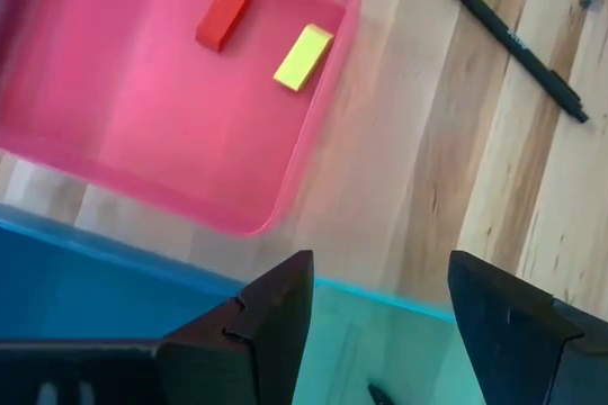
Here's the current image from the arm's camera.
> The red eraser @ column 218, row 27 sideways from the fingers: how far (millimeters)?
Left by 109 millimeters.
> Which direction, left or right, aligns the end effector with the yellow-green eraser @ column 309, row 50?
Left.
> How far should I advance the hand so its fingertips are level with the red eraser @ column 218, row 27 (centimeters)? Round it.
19 centimeters.
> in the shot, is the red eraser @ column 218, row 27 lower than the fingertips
No.
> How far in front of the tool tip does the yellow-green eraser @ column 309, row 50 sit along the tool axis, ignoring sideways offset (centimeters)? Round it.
18 centimeters.
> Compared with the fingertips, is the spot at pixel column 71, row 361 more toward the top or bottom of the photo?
Bottom.
